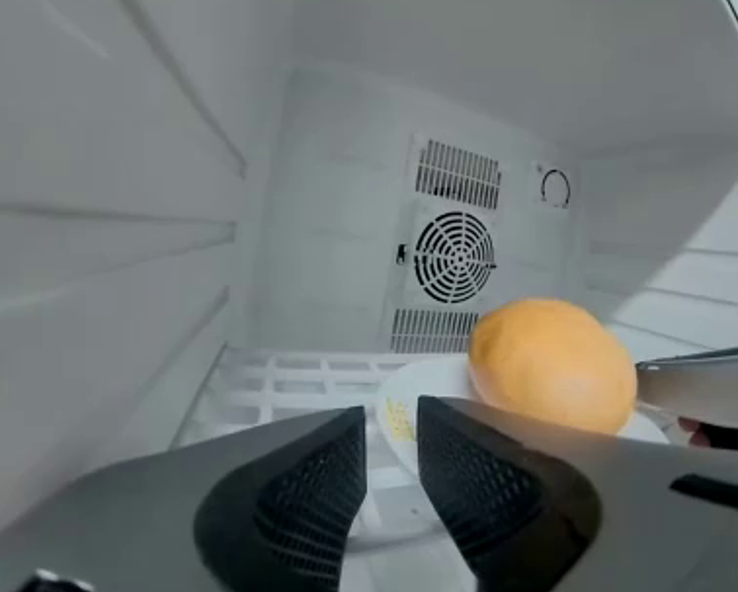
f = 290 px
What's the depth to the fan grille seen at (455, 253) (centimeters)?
The fan grille seen at (455, 253) sits about 23.6cm away.
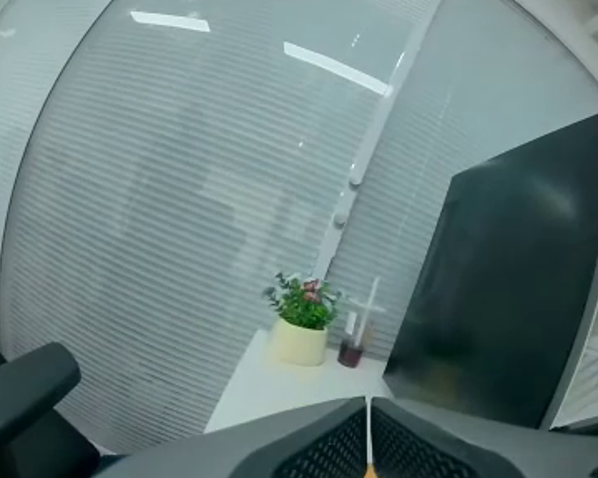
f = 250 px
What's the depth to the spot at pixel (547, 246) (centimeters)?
The spot at pixel (547, 246) sits about 17.3cm away.
